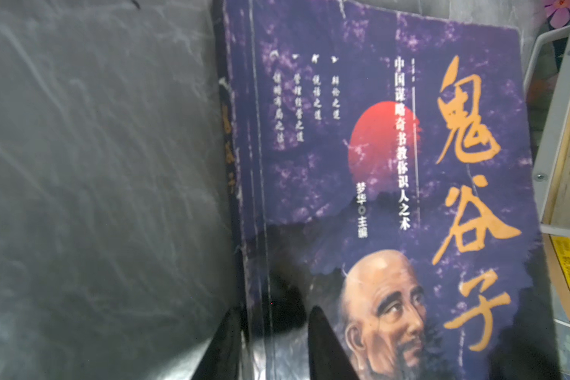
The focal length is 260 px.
(1) Ignoring left and right, is the purple book @ [377, 141] up or down from the yellow book @ [565, 248] in the picture?
A: down B: up
Solution: B
(2) Across the image, toward the purple book @ [377, 141], which way does the yellow book @ [565, 248] need to go? Left or right?
A: left B: right
Solution: A
(3) Would the fingertips move past the yellow book @ [565, 248] with the gripper advancing 0.07 meters?
A: Yes B: No
Solution: B
(4) How does the yellow book @ [565, 248] compare with the purple book @ [377, 141] in distance from the camera? Pick farther or closer.
A: farther B: closer
Solution: A
